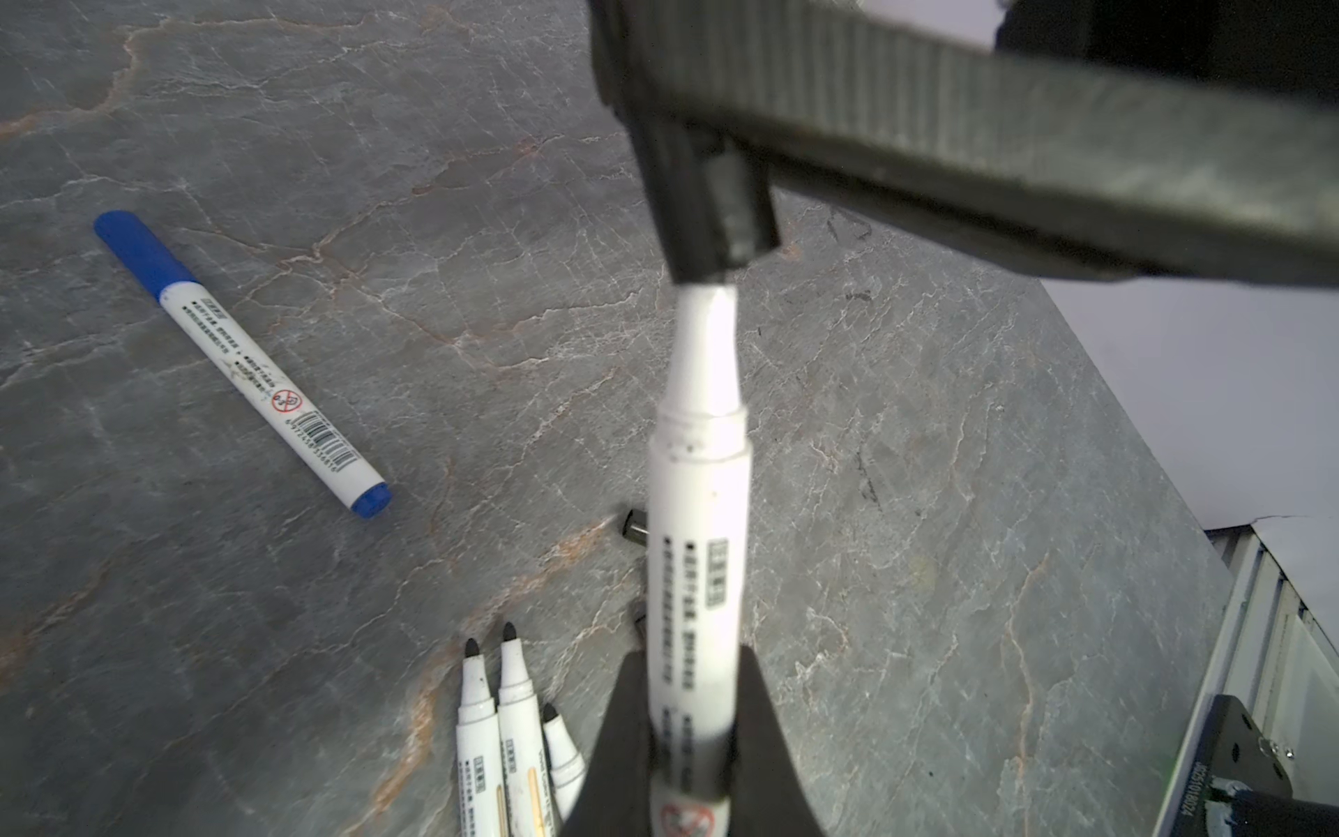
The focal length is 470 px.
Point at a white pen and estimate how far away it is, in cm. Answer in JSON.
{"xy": [699, 463], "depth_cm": 6.1}
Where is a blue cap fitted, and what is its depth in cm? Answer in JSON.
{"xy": [118, 228], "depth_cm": 17.1}
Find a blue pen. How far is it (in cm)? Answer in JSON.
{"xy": [300, 423], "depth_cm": 16.9}
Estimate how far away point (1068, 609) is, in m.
0.319
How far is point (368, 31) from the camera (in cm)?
25.5
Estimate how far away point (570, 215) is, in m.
0.266
